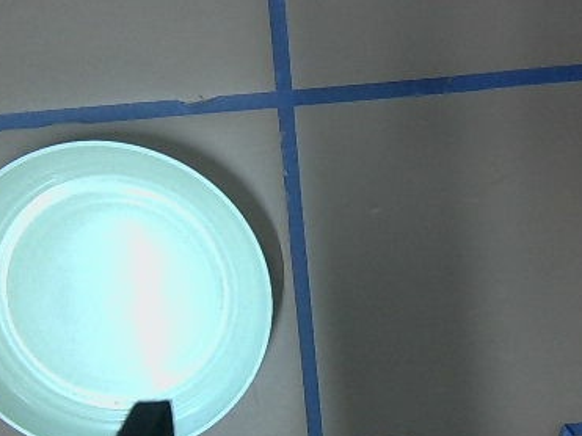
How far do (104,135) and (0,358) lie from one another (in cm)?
15.4

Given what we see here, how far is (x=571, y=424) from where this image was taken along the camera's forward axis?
0.479 metres

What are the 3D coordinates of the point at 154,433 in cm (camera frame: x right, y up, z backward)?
(-2.5, -3.9, -13.3)

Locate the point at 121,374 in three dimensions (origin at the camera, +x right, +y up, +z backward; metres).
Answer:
(-0.108, -0.100, -0.474)

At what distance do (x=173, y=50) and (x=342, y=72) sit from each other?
100 millimetres

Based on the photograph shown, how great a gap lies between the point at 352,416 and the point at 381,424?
0.82 inches

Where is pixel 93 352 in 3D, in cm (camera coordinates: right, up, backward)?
(-12.5, -8.5, -47.1)

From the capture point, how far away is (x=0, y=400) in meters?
0.466

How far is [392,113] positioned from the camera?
1.451 ft

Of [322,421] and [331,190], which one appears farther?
[322,421]

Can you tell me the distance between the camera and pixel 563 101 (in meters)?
0.438

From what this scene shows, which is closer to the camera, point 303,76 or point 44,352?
point 303,76

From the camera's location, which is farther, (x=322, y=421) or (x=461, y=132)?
(x=322, y=421)

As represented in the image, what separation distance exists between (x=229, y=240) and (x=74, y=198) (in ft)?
0.317

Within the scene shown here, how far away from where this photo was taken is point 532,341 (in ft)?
1.536

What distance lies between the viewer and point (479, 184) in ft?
1.473

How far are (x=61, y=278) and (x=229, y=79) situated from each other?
16.1 centimetres

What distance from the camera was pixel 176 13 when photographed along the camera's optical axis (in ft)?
1.424

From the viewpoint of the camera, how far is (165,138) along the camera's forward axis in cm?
44.8

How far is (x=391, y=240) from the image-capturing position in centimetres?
45.7

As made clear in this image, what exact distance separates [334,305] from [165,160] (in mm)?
138
